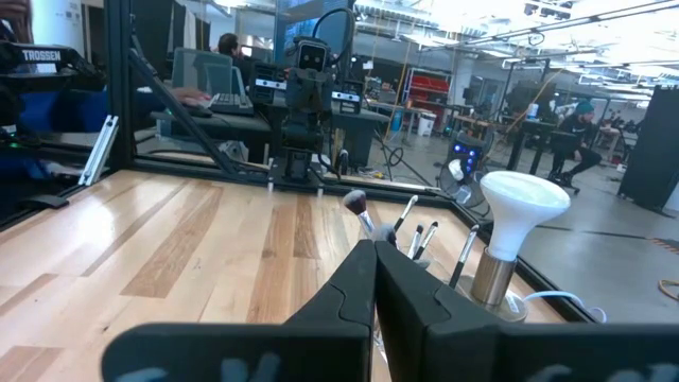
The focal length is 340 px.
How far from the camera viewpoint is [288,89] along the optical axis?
52.3cm

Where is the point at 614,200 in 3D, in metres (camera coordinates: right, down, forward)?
(3.970, 0.104, 4.927)

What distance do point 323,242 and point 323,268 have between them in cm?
7.9

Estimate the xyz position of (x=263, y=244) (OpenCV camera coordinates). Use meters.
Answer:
(-0.112, 0.075, 0.503)

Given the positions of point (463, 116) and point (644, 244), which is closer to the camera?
point (644, 244)

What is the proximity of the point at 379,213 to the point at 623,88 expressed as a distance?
5240 millimetres

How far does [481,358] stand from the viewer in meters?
0.042

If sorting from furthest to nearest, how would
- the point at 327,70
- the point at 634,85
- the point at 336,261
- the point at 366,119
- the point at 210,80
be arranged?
1. the point at 634,85
2. the point at 210,80
3. the point at 366,119
4. the point at 327,70
5. the point at 336,261

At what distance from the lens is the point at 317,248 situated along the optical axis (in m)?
0.519

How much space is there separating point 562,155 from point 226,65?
4.304 m

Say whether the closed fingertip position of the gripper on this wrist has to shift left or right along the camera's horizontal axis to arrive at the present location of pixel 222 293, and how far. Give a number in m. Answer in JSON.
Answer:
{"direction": "left", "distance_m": 0.142}

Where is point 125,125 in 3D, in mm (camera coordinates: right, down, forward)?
(-423, -132, 674)

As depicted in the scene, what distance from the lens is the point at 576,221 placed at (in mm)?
3794

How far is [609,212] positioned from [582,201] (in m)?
0.363

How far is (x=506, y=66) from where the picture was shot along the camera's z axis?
4481 mm

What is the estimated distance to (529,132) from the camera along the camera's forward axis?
14.835 ft

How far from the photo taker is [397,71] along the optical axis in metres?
4.555

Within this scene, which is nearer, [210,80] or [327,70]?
[327,70]

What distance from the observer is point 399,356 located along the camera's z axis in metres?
0.076

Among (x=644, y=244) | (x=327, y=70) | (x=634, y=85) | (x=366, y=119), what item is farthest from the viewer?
(x=634, y=85)

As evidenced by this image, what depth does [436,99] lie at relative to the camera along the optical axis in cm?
461.1

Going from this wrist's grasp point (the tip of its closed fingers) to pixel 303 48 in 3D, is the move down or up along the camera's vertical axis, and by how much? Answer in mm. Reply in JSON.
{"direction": "up", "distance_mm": 257}

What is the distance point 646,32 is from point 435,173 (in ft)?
10.320

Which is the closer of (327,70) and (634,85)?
(327,70)

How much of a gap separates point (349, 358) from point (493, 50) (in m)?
5.212

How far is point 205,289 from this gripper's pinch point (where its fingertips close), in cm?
33.3

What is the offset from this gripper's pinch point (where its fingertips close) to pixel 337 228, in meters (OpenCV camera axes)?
(-0.014, 0.044, 0.489)
